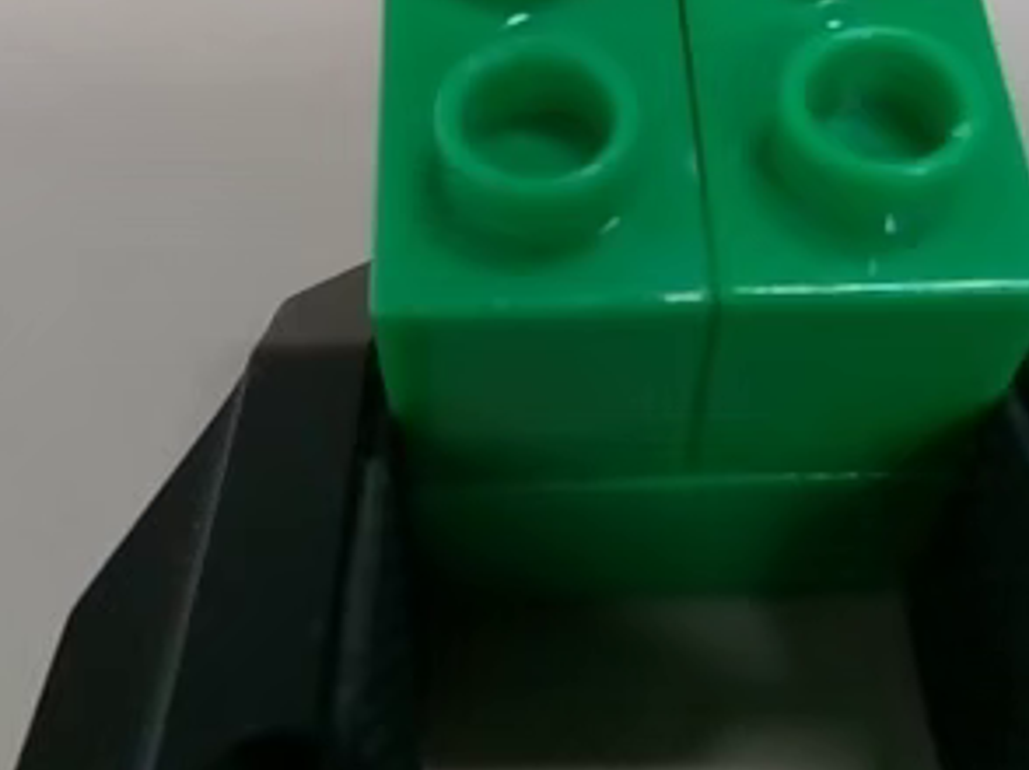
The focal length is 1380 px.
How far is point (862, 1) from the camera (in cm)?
7.7
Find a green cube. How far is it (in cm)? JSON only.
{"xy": [880, 236], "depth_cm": 6.7}
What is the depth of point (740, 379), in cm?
7.2
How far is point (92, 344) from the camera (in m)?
0.10
